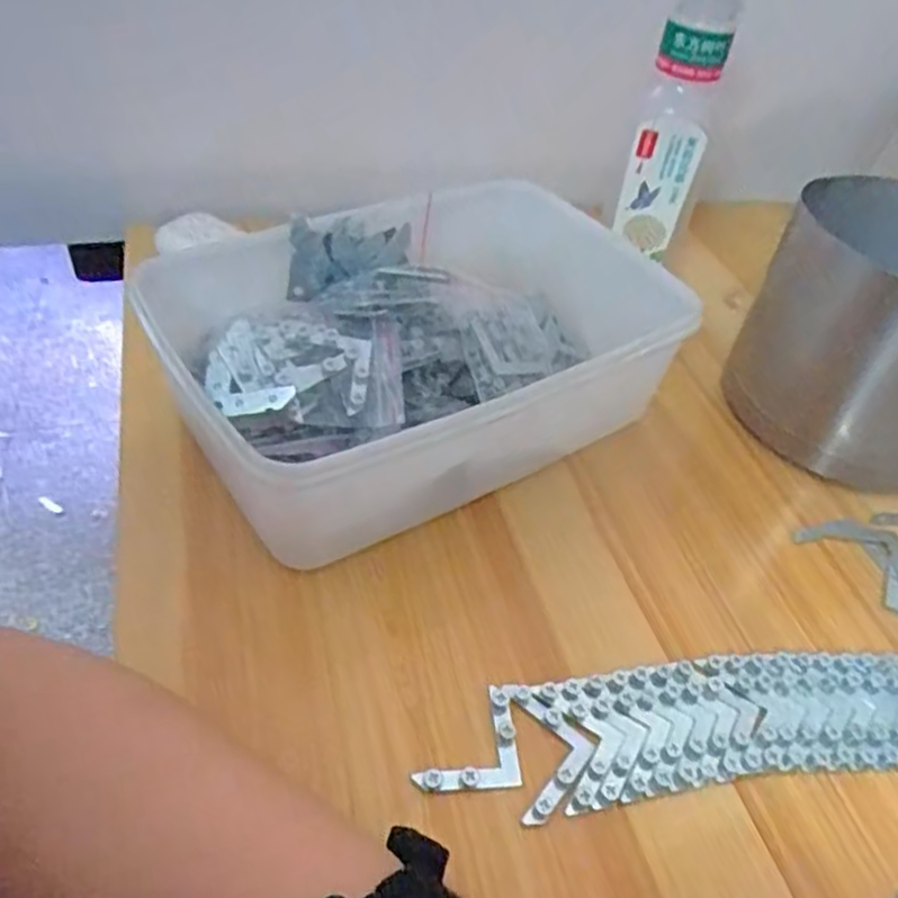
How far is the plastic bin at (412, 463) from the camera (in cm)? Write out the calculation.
Endpoints: (220, 482), (681, 279)
True span: about 27.6 cm
Span in the image = sqrt((681 - 220)^2 + (482 - 279)^2) = 504 px
Focal length: about 770 px
Distance = focal length * true span / span in the image = 770 * 27.6 / 504 = 42.2 cm
